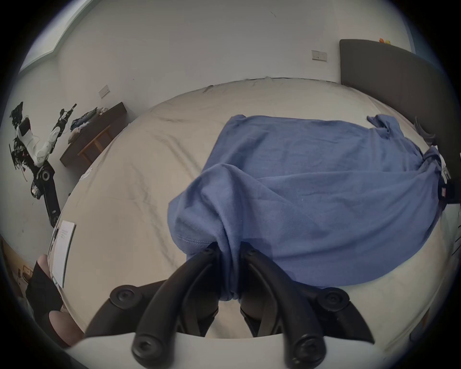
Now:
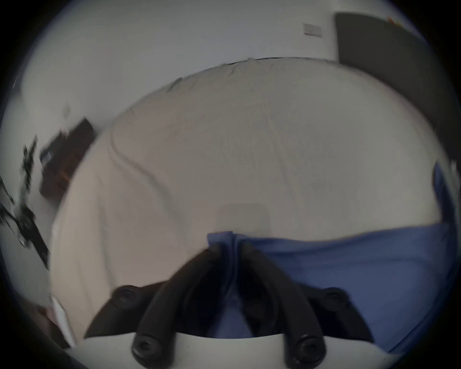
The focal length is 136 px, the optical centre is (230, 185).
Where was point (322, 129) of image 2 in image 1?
[302, 109]
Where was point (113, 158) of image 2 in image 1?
[170, 121]
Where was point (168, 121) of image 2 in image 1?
[214, 105]
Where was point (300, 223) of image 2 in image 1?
[286, 129]
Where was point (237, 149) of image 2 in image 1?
[259, 113]
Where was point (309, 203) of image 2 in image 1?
[290, 125]
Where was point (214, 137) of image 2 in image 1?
[247, 110]
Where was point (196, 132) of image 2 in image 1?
[236, 108]
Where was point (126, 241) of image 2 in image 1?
[197, 139]
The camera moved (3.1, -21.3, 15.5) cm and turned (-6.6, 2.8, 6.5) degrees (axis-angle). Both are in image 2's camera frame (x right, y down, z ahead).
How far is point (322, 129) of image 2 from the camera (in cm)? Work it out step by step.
Same point in image 1: (302, 109)
Lens distortion: too large to triangulate
Estimated depth ≈ 18.0 cm
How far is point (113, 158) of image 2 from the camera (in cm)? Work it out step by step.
Same point in image 1: (170, 121)
Lens distortion: too large to triangulate
Estimated depth ≈ 29.3 cm
